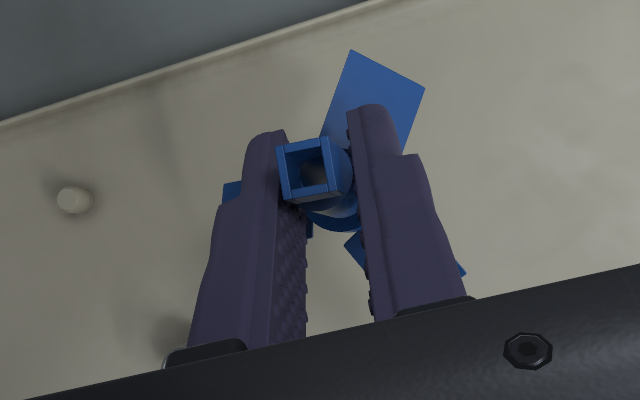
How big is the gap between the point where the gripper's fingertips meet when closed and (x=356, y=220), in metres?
0.023

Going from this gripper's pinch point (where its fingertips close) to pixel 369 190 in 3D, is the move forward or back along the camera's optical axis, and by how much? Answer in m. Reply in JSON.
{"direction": "back", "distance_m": 0.039}

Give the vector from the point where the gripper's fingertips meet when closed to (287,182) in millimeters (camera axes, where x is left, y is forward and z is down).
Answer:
(8, -39, 10)

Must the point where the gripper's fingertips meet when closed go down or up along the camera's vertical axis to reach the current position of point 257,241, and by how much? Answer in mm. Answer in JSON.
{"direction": "down", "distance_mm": 21}

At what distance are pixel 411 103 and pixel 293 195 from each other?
0.272 feet

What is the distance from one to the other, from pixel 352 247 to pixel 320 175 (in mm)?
42

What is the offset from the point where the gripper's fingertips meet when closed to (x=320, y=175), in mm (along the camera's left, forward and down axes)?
(1, -4, 7)

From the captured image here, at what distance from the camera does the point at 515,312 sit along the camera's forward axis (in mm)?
62

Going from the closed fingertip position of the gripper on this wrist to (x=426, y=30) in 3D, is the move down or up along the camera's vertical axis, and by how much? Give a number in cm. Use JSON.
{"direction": "up", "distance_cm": 6.6}

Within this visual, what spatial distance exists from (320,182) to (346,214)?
0.037 ft

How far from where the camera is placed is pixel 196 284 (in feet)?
0.910

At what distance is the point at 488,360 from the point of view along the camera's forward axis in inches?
2.29

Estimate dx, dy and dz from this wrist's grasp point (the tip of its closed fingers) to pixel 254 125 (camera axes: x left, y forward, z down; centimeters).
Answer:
(3.3, 12.6, -2.3)

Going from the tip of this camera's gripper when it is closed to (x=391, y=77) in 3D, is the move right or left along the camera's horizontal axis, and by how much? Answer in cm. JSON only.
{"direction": "right", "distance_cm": 2.1}

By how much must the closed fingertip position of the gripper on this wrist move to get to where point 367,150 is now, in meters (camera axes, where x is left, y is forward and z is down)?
(-0.009, -0.027, 0.002)

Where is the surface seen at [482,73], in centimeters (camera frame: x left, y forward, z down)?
(-7.4, 26.1, -5.8)

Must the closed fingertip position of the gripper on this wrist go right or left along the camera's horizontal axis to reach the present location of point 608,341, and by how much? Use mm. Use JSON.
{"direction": "right", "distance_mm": 27}

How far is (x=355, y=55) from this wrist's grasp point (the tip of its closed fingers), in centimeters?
3.7

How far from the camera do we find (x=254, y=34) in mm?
285

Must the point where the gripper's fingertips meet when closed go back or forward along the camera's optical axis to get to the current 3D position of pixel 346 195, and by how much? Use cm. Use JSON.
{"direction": "back", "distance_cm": 2.9}
